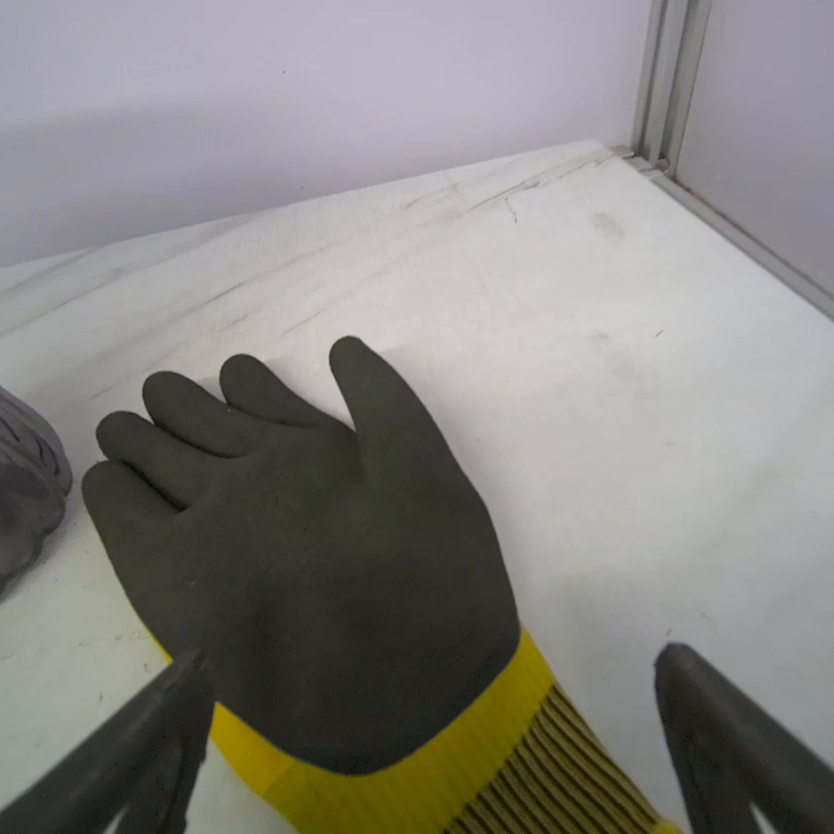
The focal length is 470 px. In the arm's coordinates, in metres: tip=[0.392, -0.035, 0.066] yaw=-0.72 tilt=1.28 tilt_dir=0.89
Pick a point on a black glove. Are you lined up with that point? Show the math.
Black glove: pixel (304, 564)
Spot straight below the gripper: (448, 727)
Offset right in the picture ≈ -0.045 m
Offset up in the picture ≈ 0.043 m
Picture right, in the arm's axes = (cos(yaw), sin(yaw)) = (cos(-0.72), sin(-0.72)) = (0.752, -0.659)
Picture up, in the arm's axes = (-sin(yaw), cos(yaw)) = (0.659, 0.752)
Move = offset right · picture right + offset up · picture up = -0.045 · (0.752, -0.659) + 0.043 · (0.659, 0.752) = (-0.006, 0.062) m
New position = tip + move = (0.392, -0.035) + (-0.006, 0.062) = (0.386, 0.027) m
Distance to move = √((-0.006)² + 0.062²) = 0.062 m
Lined up (within 0.02 m)? 0.062 ≥ 0.02, so no
